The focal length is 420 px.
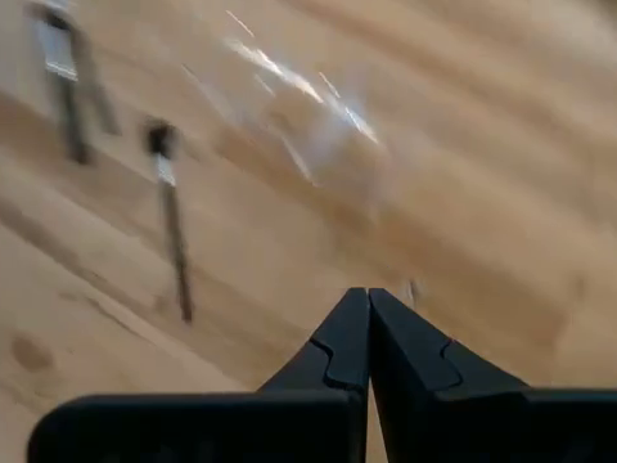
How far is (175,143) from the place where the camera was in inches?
12.98

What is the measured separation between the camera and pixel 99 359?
307 millimetres

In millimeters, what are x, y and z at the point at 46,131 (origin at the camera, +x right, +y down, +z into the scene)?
(-208, -79, 340)

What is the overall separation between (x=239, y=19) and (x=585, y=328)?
356 millimetres

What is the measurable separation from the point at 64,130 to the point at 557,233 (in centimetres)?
38.8

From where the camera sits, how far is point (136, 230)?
1.052 ft

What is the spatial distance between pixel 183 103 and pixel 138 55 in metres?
0.058

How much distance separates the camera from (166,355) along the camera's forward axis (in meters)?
0.304

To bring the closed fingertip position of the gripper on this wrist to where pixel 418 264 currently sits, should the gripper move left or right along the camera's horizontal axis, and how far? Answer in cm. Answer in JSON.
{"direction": "right", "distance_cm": 6.4}

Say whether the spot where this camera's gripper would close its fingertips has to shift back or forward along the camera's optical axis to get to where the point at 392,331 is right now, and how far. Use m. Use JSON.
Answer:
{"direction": "back", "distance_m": 0.029}

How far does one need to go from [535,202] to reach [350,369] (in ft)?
0.946

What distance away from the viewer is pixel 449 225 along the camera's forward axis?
30.1cm

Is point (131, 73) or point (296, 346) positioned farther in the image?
point (131, 73)

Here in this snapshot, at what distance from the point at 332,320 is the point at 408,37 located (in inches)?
12.13

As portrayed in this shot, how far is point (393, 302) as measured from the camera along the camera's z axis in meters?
0.096

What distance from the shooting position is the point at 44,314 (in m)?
0.316

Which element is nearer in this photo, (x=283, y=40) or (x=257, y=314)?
(x=257, y=314)

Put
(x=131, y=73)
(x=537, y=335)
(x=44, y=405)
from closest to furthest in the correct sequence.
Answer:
(x=537, y=335), (x=44, y=405), (x=131, y=73)

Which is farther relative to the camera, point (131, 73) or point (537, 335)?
point (131, 73)

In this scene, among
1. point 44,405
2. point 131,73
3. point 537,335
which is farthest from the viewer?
point 131,73

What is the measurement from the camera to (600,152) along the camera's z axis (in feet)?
0.987

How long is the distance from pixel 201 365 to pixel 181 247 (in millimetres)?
87

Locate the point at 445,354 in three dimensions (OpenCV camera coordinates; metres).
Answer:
(0.023, 0.021, 0.069)

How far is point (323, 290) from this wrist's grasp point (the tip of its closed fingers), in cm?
19.5

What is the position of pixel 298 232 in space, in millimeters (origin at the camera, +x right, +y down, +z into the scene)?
(-7, 0, 310)

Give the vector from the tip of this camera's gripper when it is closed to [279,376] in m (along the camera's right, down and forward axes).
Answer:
(-0.021, 0.003, -0.046)

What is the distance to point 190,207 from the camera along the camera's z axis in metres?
0.320
